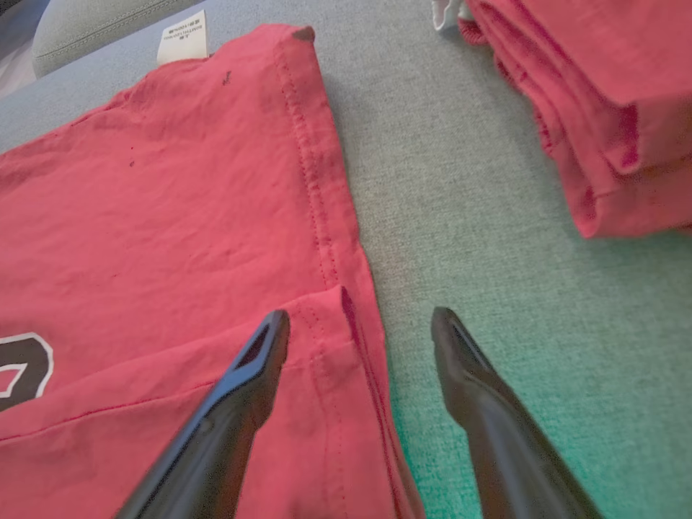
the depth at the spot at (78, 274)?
The range from the camera to the spot at (78, 274) is 160 mm.
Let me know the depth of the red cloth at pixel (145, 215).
Looking through the camera, the red cloth at pixel (145, 215) is about 164 mm away.
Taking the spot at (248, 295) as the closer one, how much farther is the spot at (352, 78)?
The front-to-back separation from the spot at (248, 295) back to the spot at (352, 78) is 45 mm.
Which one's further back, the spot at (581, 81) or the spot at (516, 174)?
Between the spot at (581, 81) and the spot at (516, 174), the one lying at greater depth is the spot at (516, 174).
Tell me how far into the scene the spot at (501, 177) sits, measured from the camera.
The camera is separated from the spot at (501, 177) by 132 mm.
